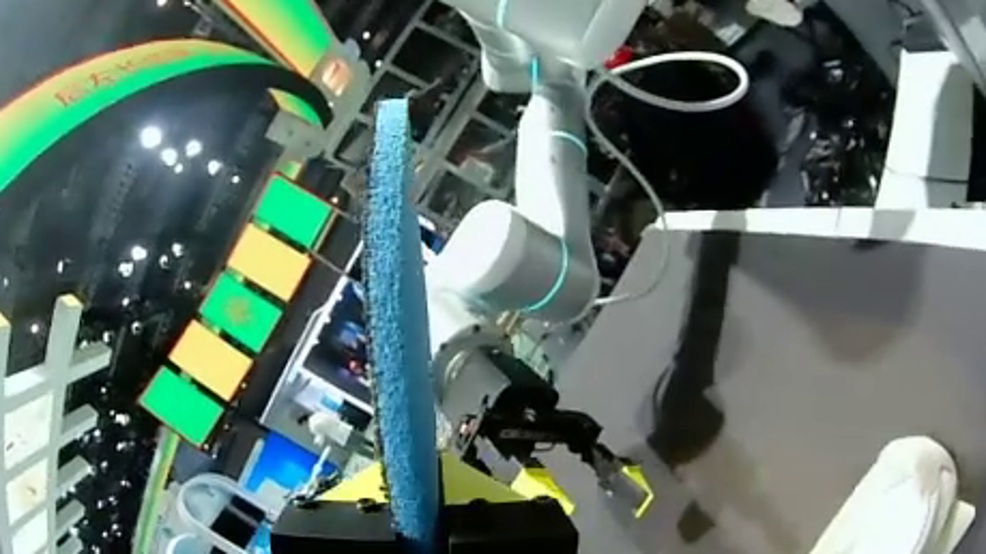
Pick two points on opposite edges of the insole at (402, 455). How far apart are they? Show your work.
Real size ~ 1.1 cm
Opposite edges: (382, 457), (438, 452)
Size in the image = sqrt((438 - 382)**2 + (457 - 452)**2) = 56 px
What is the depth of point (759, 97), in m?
1.928
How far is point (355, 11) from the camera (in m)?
6.634
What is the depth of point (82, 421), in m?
5.517
